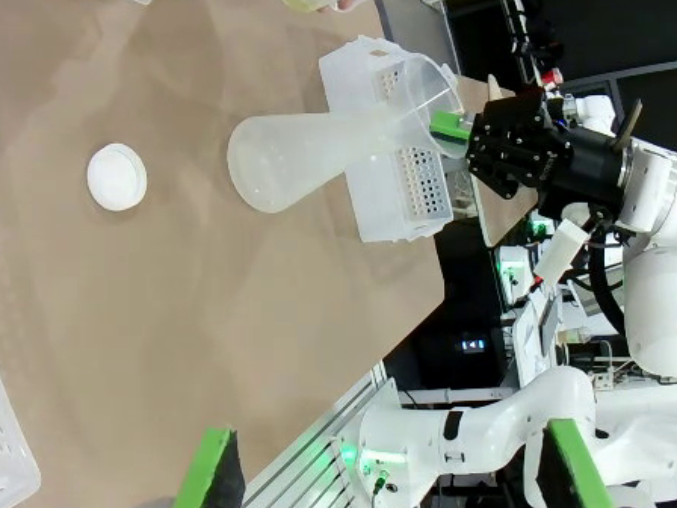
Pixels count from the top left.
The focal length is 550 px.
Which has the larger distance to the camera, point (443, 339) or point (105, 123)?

Point (443, 339).

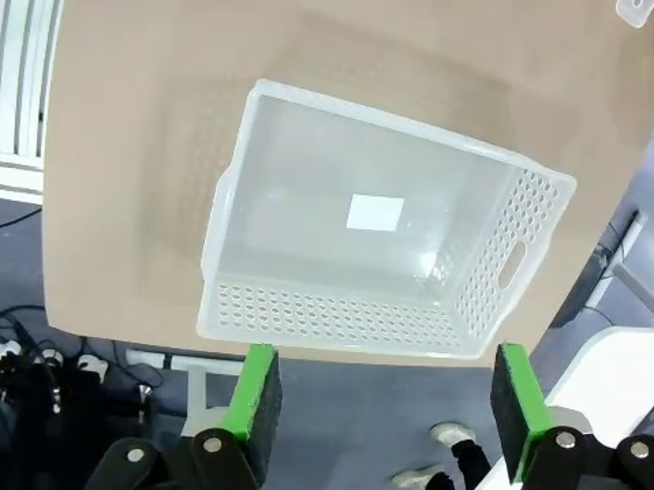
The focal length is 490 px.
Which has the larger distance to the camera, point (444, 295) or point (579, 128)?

Point (444, 295).

